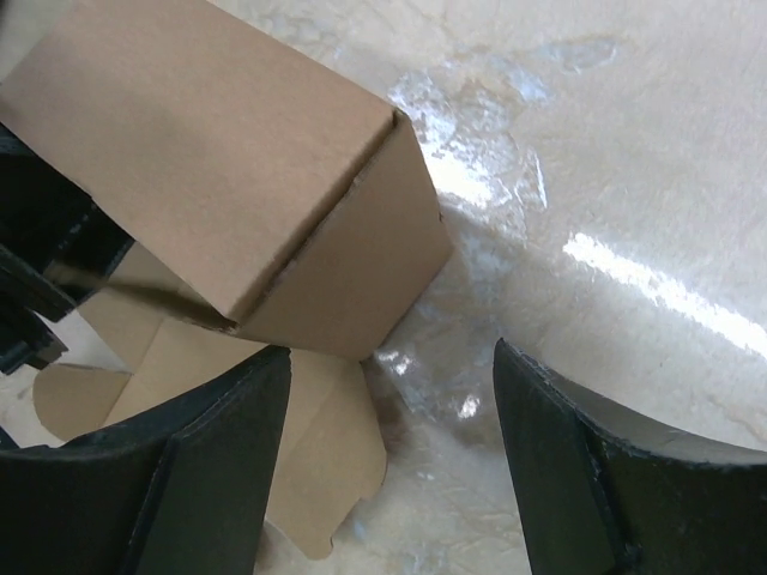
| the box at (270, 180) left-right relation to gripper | Left. |
